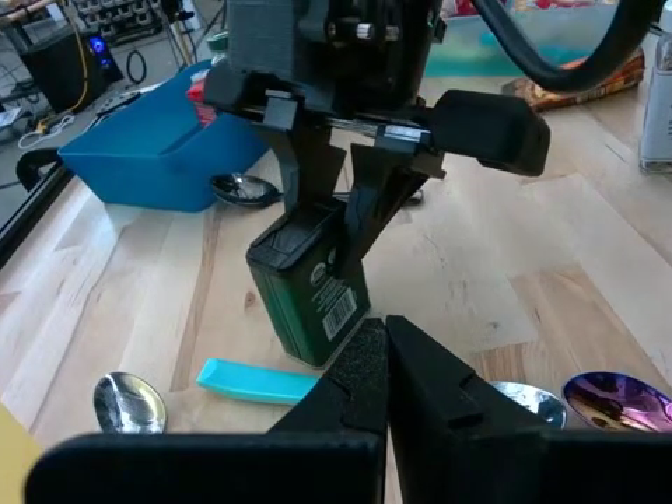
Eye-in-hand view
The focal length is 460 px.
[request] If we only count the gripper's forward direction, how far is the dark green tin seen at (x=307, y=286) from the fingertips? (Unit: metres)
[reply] Estimated 0.115 metres.
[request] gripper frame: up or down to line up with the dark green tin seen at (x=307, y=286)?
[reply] To aim directly at the dark green tin seen at (x=307, y=286), the end effector must shift, in its own frame, down.
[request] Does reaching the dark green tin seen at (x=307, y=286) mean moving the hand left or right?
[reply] For the dark green tin seen at (x=307, y=286), it's left.
